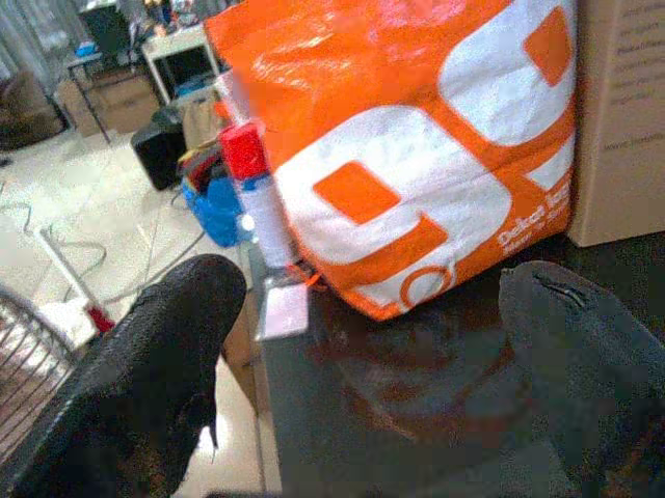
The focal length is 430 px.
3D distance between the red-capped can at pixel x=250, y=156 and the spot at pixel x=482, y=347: 299 mm
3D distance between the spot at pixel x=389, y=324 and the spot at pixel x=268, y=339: 135 mm
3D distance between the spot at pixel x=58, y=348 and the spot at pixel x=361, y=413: 254 mm
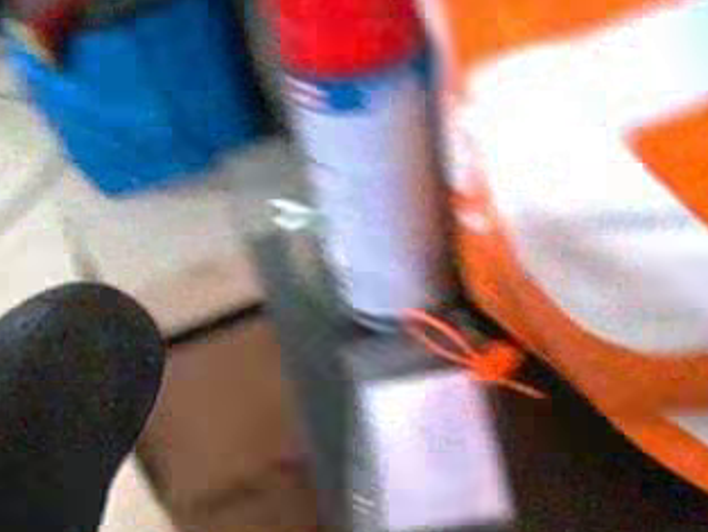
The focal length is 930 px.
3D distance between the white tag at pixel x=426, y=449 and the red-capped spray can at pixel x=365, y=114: 143 mm
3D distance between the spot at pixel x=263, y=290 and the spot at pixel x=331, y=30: 189 mm
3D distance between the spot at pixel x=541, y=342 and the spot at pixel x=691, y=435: 64 mm
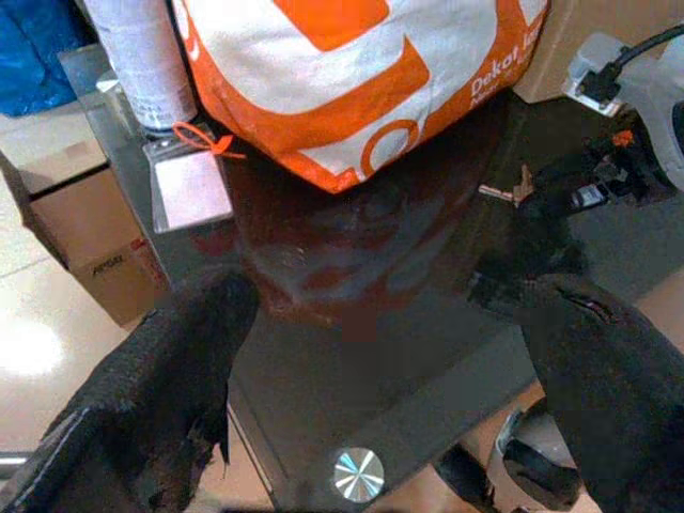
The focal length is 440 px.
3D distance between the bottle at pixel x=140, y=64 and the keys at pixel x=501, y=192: 314 mm
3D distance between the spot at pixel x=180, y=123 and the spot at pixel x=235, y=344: 352 mm
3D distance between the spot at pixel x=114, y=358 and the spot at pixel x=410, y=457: 229 mm
